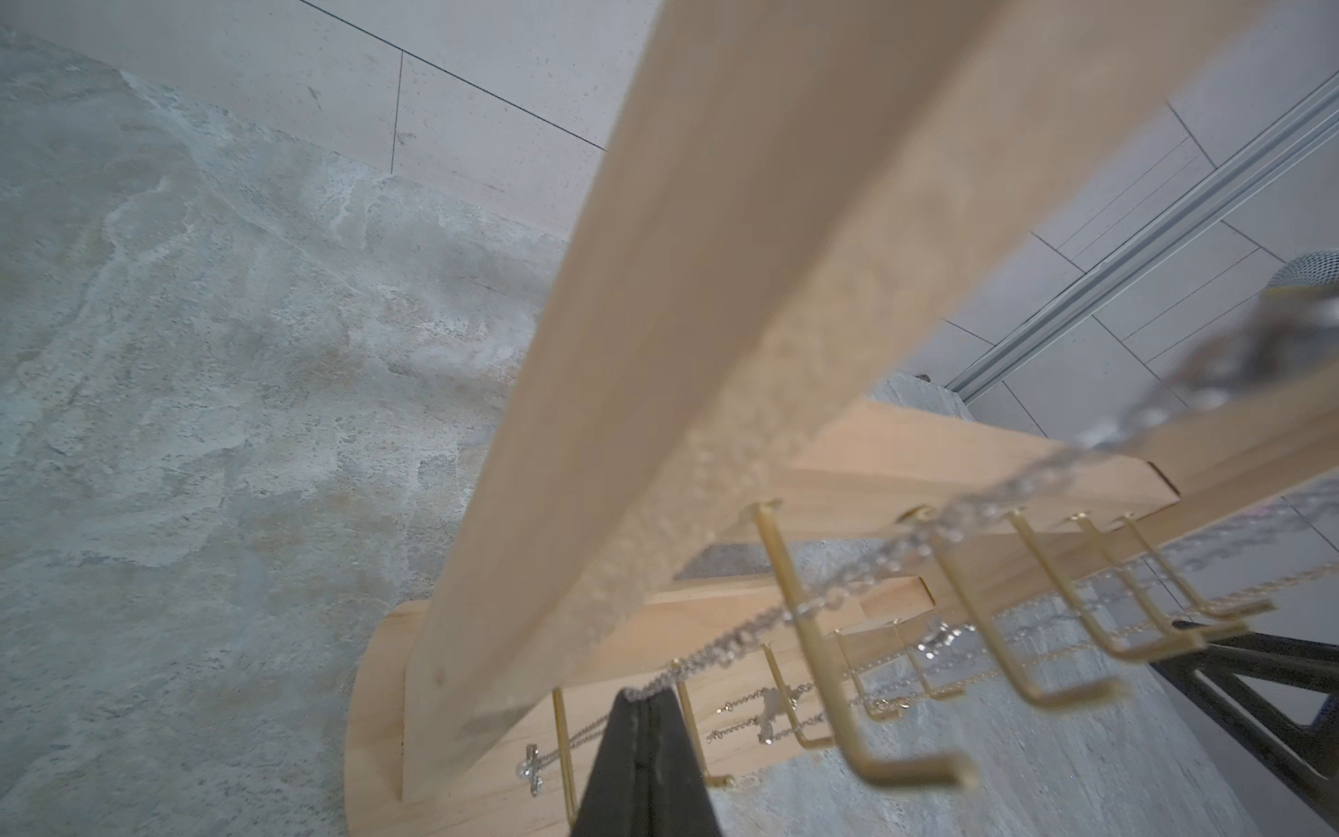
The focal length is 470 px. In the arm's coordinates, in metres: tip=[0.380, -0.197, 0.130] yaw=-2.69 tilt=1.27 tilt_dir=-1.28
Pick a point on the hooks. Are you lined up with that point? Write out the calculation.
Hooks: pixel (833, 695)
Where the gripper would land if lowered straight down: (502, 799)
Gap right in the picture ≈ -0.003 m
Gap up in the picture ≈ -0.013 m (measured in the arm's xy plane; from this camera angle, the point appears above the landing spot)
Picture right, in the arm's axes = (cos(yaw), sin(yaw)) = (cos(-2.69), sin(-2.69)) = (-0.900, -0.436)
Picture up, in the arm's axes = (-sin(yaw), cos(yaw)) = (0.436, -0.900)
Move = gap right · picture right + gap up · picture up = -0.003 · (-0.900, -0.436) + (-0.013) · (0.436, -0.900) = (-0.003, 0.013) m
Target = tip + move = (0.380, -0.197) + (-0.003, 0.013) = (0.377, -0.184) m
Length of the move = √((-0.003)² + 0.013²) = 0.013 m
Lined up (within 0.02 m)? 0.013 < 0.02, so yes
